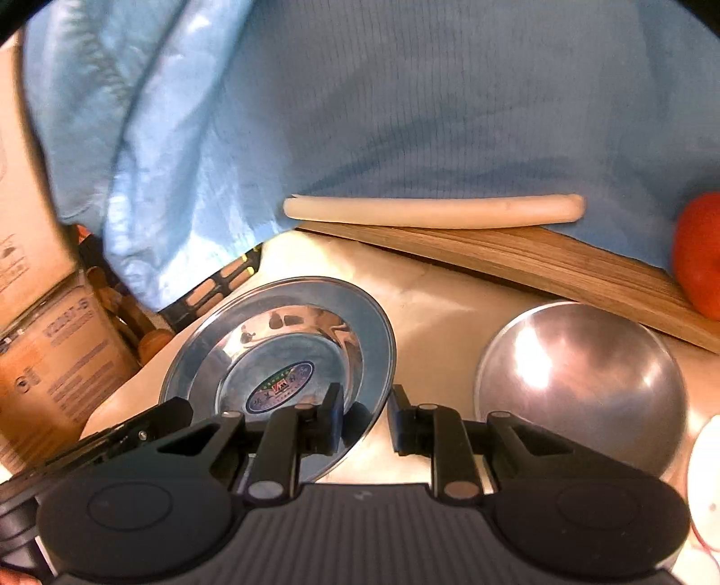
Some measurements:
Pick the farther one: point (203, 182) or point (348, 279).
The farther one is point (348, 279).

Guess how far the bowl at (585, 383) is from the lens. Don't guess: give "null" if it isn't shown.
6.2 in or so.

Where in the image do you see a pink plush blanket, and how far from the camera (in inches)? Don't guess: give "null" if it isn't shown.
null

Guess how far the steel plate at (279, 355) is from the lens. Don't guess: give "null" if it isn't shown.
The depth is 7.9 in.

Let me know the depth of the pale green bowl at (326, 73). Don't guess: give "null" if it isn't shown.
null

